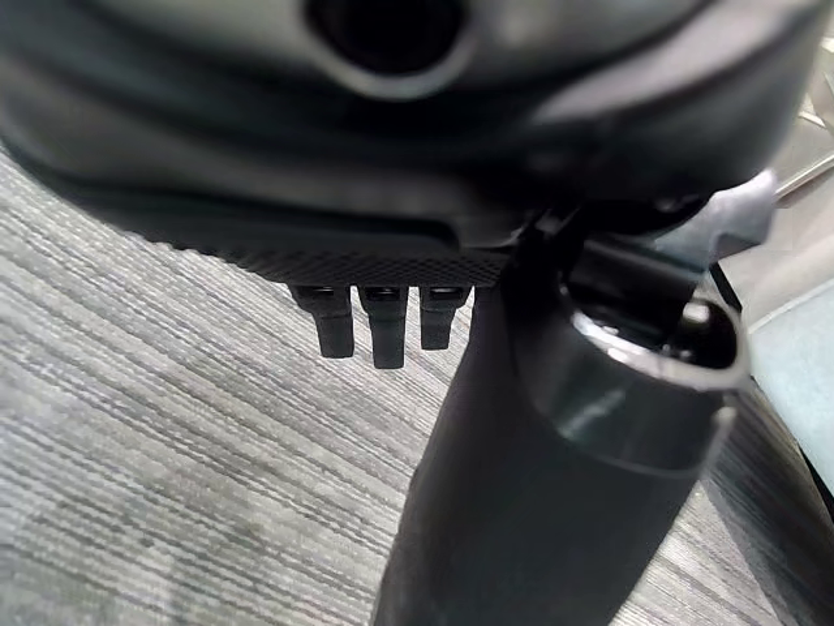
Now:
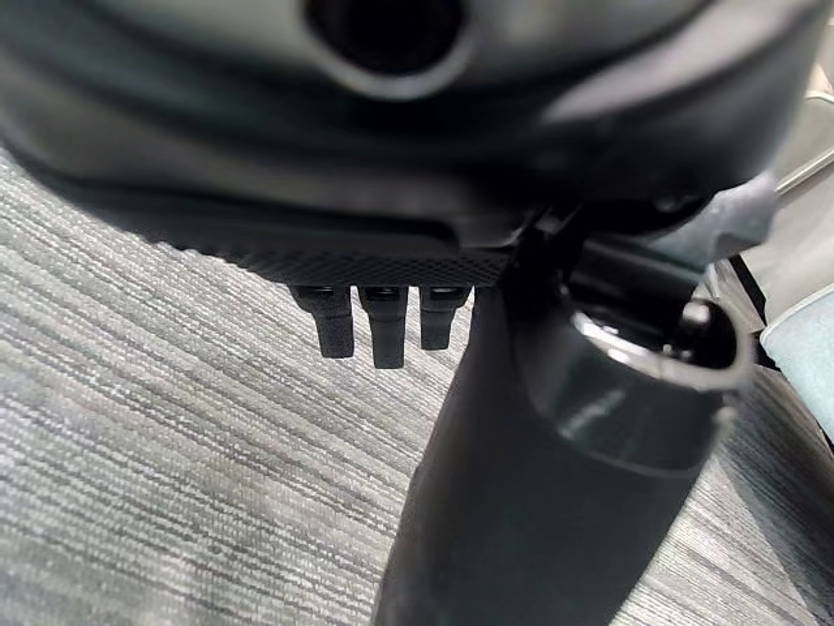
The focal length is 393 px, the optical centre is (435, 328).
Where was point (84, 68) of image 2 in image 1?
on the gripper
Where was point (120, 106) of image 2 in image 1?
on the gripper
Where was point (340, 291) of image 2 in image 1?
on the gripper
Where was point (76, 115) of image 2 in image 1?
on the gripper
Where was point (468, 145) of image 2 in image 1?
on the gripper
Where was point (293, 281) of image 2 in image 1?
on the gripper
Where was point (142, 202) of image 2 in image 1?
on the gripper
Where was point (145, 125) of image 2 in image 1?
on the gripper
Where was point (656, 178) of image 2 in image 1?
on the gripper
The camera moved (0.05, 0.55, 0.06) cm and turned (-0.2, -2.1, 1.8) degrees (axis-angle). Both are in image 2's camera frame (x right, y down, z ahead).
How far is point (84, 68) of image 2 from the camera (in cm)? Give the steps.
Same point in image 1: it moves with the camera, so can't triangulate
Depth ~ 4.1 cm
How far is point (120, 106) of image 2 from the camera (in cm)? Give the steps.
Same point in image 1: it moves with the camera, so can't triangulate
Depth ~ 4.5 cm
